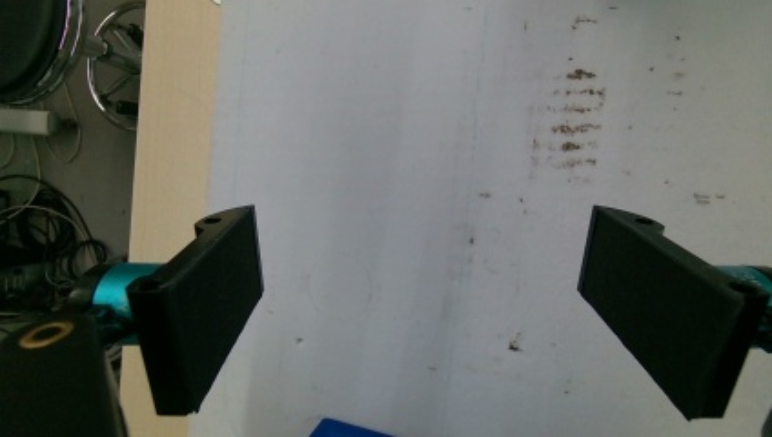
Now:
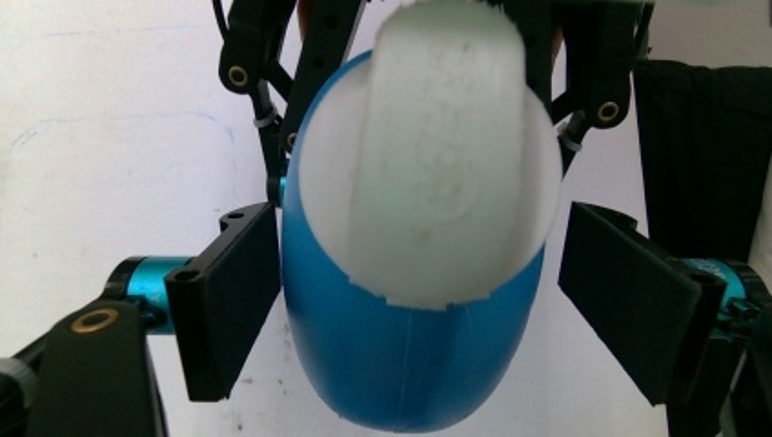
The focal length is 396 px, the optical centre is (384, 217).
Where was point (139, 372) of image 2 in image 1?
on the gripper
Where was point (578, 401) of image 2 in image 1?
out of view
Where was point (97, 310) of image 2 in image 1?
on the gripper
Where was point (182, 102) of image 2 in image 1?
out of view
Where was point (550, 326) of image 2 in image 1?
out of view
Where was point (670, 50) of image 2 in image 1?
out of view
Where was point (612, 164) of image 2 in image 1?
out of view
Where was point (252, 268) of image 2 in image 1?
on the gripper
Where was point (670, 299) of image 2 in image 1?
on the gripper
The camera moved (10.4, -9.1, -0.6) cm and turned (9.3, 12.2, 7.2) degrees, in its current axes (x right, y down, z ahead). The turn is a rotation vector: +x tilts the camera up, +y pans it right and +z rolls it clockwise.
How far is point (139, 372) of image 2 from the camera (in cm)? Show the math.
In image 1: it moves with the camera, so can't triangulate
Estimated depth ~ 5.2 cm
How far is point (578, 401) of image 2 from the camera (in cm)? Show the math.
In image 1: out of view, so can't triangulate
Estimated depth ~ 26.3 cm
